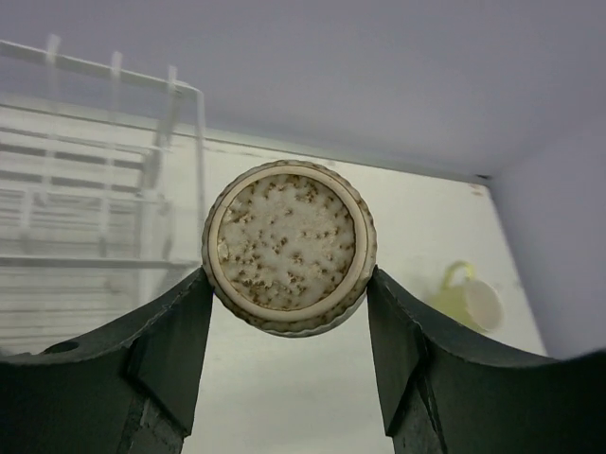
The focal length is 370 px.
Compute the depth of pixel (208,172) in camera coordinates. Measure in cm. Close to 56.6 centimeters.
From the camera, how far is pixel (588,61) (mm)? 584 millimeters.
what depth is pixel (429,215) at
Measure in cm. 75.8 centimeters, roughly.
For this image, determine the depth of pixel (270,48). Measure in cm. That's 48.2 centimeters.
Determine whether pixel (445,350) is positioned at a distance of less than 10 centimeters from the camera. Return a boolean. True
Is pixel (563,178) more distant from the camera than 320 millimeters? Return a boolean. True
